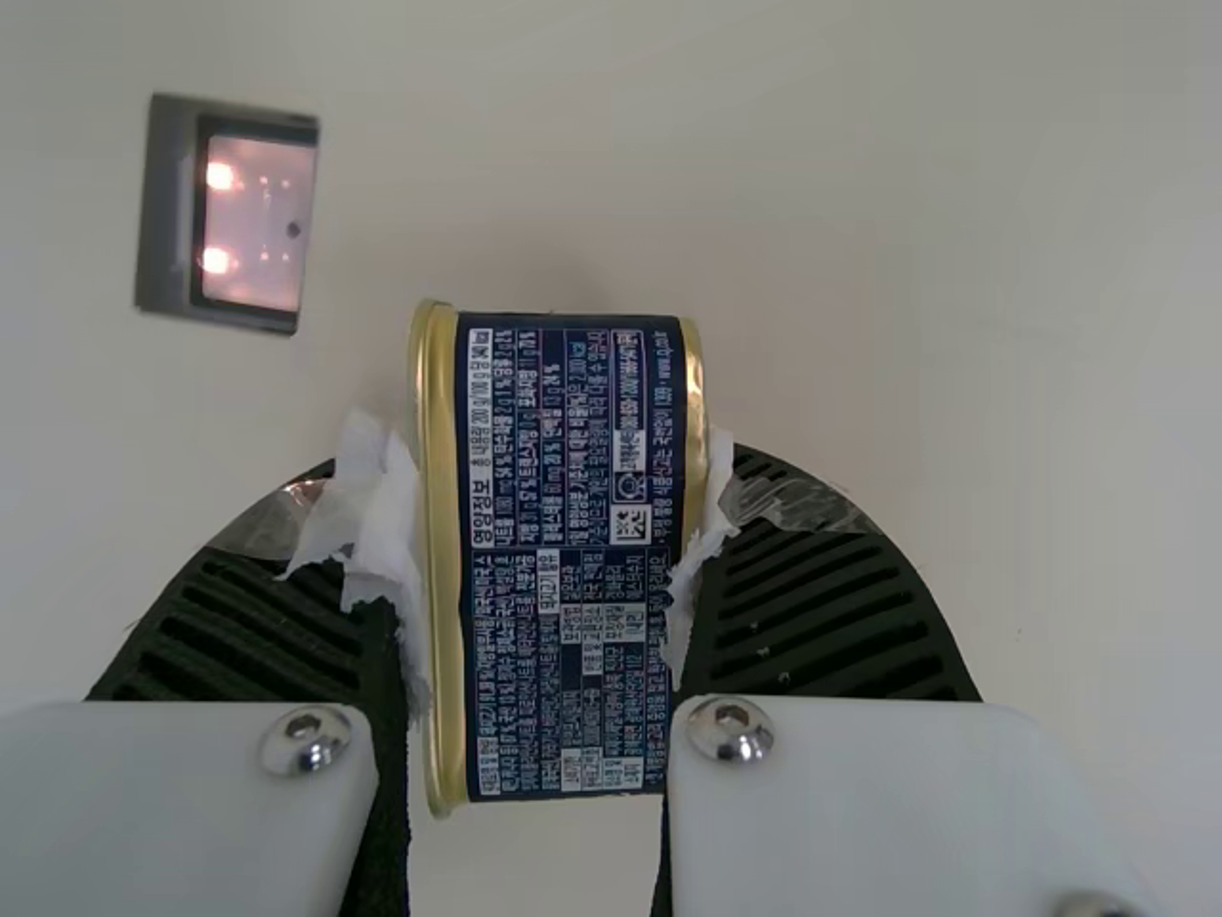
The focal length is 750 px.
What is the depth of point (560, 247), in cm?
21.2
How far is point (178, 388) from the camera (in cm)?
22.5
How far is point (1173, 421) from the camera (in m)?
0.210
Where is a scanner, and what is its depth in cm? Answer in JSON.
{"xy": [251, 220], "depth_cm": 21.7}
